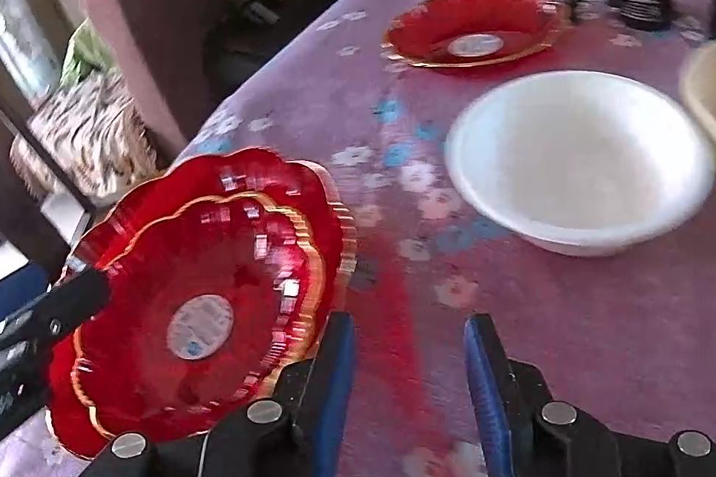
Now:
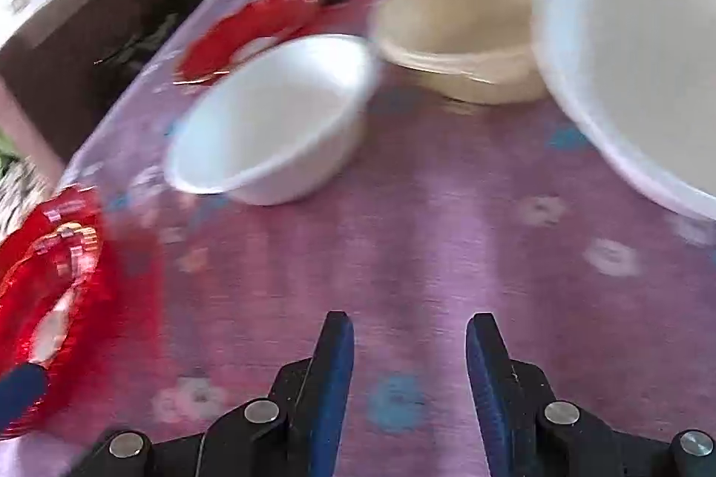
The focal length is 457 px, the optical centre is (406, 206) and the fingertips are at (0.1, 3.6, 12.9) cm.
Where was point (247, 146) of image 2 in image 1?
[535, 179]
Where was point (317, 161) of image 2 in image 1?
[648, 231]
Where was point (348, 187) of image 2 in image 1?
[647, 257]
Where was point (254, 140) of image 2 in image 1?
[543, 175]
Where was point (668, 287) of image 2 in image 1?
out of view
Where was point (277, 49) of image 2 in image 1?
[559, 71]
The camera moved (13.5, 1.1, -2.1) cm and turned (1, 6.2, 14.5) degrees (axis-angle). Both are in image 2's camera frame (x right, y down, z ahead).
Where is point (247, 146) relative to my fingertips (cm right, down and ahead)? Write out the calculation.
Same point in image 1: (535, 179)
Lens distortion: small
With the camera's turn undone = (535, 179) rotated by (-1, -6.2, -14.5) degrees = (474, 163)
Disparity in x = 474 - 247 = 227 px
Pixels from centre = 474 - 406 = 68 px
Depth = (focal length * move right - pixels from centre * move ahead) / disparity = (457 * 13.5 - 68 * (-2.1)) / 227 = (6169.5 - (-142.8)) / 227 = 6312.3 / 227 = 27.8 cm
Right of the camera ≈ -10.2 cm
Down from the camera ≈ -3.8 cm
From the fingertips = (right, down, depth) - fingertips = (-10.2, -3.8, 27.8) - (0.1, 3.6, 12.9) = (-10.3, -7.4, 14.9) cm
If I closed now, would that point be between the fingertips? no
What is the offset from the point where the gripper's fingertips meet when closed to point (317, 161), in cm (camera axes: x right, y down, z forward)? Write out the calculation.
Same point in image 1: (648, 231)
Lens distortion: too large to triangulate
Estimated depth ≈ 22.2 cm
Right of the camera = (x - centre x) * depth / focal length = (317 - 406) * 22.2 / 457 = -4.3 cm
Down from the camera = (y - centre y) * depth / focal length = (161 - 206) * 22.2 / 457 = -2.2 cm
From the fingertips = (right, down, depth) - fingertips = (-4.3, -2.2, 22.2) - (0.1, 3.6, 12.9) = (-4.4, -5.8, 9.3) cm
If I closed now, would that point be between the fingertips? no
